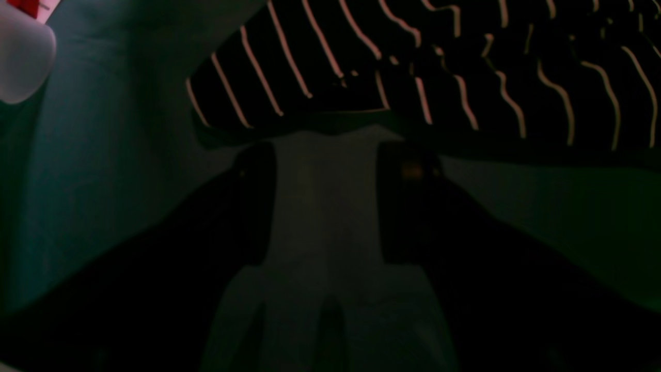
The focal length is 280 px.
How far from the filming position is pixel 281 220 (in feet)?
0.69

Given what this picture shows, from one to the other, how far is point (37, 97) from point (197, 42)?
0.499 feet

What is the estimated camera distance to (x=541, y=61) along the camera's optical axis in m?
0.20

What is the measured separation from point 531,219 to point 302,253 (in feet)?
0.54

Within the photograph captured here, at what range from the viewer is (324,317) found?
199 mm

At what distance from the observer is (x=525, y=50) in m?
0.20

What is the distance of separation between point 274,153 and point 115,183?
0.13 meters

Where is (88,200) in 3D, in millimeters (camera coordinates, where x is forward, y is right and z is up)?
(225, -201, -9)

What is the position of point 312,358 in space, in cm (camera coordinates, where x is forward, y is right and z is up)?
(19.6, -1.6, -11.9)

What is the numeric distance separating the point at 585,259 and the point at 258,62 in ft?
0.88

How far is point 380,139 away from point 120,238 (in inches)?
8.54

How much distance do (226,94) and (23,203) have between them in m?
0.20

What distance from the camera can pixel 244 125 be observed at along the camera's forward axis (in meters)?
0.22

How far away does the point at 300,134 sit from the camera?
0.723 feet

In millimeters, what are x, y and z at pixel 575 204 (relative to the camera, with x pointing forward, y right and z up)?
(195, 168, -11)

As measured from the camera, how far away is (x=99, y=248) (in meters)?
0.22

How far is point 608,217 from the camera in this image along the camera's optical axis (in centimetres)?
19.2

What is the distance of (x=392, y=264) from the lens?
7.91 inches
